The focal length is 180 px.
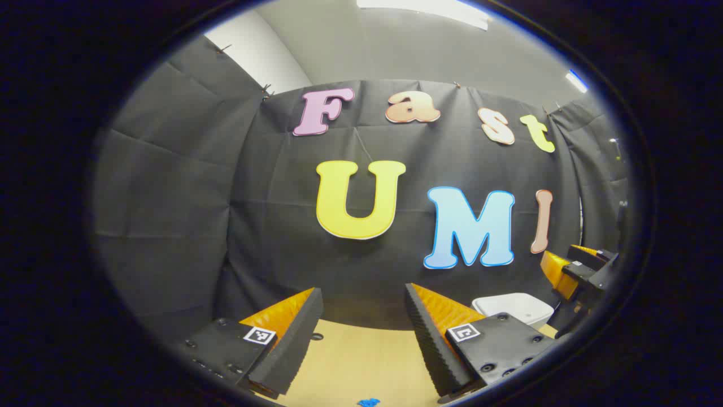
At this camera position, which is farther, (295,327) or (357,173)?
(357,173)

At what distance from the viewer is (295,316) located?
8.8cm

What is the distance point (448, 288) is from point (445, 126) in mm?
710

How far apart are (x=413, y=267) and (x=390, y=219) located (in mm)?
218

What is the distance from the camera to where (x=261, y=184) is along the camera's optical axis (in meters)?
0.69

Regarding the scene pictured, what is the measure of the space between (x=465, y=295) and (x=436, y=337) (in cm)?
62.1

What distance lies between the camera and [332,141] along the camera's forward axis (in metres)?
0.65

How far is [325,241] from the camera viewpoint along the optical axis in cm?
62.0

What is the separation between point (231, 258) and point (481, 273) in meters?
1.03

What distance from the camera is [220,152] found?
23.40 inches

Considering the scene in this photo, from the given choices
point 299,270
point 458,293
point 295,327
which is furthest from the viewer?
point 299,270

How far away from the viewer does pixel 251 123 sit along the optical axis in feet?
2.49

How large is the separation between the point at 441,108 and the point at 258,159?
2.854 ft

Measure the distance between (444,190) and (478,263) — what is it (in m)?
0.31

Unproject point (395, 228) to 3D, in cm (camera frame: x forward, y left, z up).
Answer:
(60.9, -11.8, -7.6)

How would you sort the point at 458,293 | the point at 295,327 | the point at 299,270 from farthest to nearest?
the point at 299,270
the point at 458,293
the point at 295,327

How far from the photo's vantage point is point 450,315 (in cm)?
8.0

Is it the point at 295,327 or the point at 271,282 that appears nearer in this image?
the point at 295,327

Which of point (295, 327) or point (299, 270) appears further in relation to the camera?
point (299, 270)

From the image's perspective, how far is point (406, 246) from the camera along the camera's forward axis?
603mm

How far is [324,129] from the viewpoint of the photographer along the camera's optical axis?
0.66 meters

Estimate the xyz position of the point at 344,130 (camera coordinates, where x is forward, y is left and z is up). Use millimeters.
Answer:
(650, 63, 353)

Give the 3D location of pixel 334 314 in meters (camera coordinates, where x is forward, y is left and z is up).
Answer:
(0.604, 0.104, -0.476)
